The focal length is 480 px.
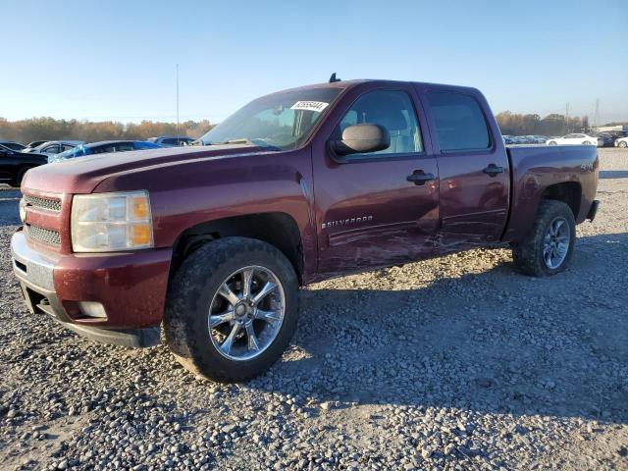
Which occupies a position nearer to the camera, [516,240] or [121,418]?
[121,418]

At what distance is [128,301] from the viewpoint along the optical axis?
102 inches

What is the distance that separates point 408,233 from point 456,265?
2.12 meters

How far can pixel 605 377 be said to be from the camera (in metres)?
3.14

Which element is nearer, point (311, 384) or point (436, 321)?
point (311, 384)

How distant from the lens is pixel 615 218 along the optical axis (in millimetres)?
9055

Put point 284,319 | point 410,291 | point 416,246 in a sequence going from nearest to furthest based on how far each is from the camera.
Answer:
point 284,319, point 416,246, point 410,291

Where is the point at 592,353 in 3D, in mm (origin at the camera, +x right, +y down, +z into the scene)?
(2019, 858, 3479)

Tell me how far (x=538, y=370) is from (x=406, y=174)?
5.54 ft

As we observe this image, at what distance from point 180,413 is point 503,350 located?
2.30 metres

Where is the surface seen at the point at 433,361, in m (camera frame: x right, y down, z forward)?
(0.83, 0.88, 3.34)

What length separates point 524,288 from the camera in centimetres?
488

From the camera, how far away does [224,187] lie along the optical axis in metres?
2.88

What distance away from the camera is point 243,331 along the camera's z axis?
10.2ft

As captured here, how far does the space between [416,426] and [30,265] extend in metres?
2.38

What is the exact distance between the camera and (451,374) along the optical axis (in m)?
3.17

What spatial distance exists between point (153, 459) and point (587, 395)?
8.25 ft

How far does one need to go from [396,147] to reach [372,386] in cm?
190

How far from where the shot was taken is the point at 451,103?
4.50 m

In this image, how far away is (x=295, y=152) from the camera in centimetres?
326

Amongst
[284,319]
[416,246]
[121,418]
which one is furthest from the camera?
[416,246]

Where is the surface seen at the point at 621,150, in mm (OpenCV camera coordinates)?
(25536, -7046, 39781)

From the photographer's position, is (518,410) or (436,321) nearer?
(518,410)
